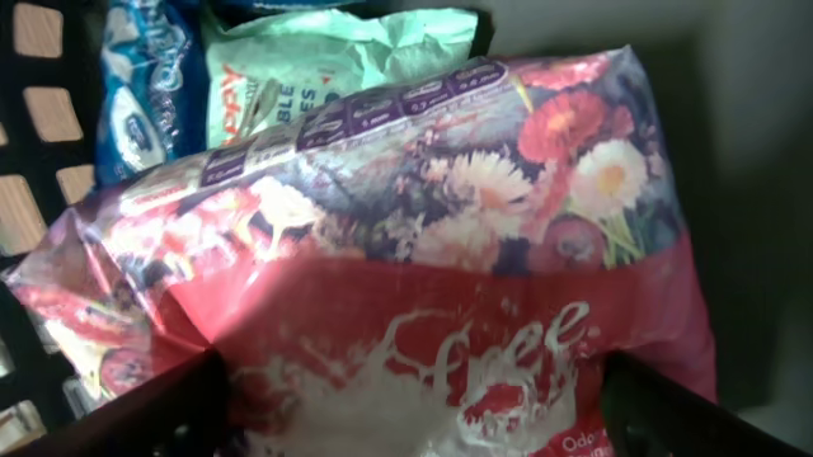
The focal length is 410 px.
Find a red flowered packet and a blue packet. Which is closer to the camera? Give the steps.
Red flowered packet: pixel (413, 253), depth ≈ 6.5 cm
Blue packet: pixel (150, 133), depth ≈ 12.8 cm
Depths: 6.5 < 12.8
Closer to the camera: red flowered packet
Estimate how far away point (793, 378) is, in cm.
11.6
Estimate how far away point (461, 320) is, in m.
0.068
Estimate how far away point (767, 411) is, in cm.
12.0
